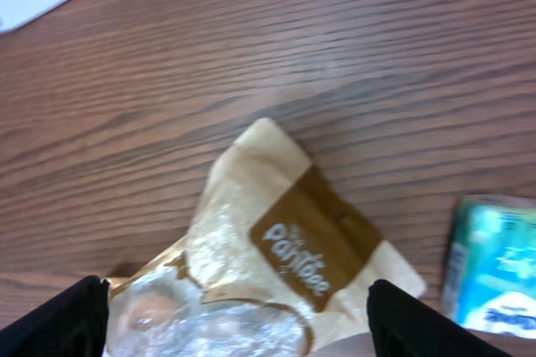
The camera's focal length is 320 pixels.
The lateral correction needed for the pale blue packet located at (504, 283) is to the right.
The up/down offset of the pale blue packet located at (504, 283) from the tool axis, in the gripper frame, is 0.05 metres down.
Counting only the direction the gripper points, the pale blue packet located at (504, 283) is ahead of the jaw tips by 0.06 metres.
